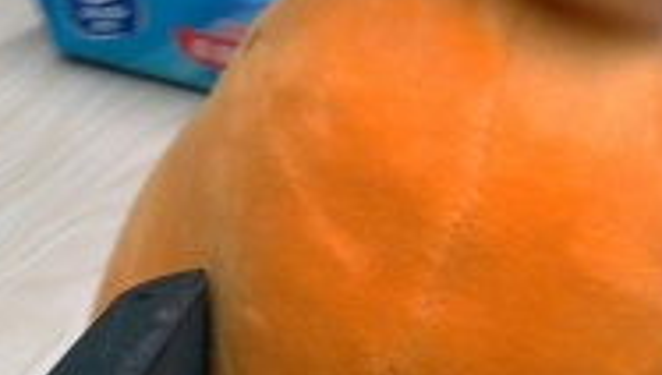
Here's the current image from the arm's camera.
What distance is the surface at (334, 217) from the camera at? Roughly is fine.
79 mm
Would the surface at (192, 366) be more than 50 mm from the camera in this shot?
yes
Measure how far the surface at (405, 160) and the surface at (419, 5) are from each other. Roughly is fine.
19 mm
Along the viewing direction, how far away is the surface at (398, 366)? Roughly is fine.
73 mm
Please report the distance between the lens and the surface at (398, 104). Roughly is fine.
80 mm
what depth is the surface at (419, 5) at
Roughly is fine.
85 mm
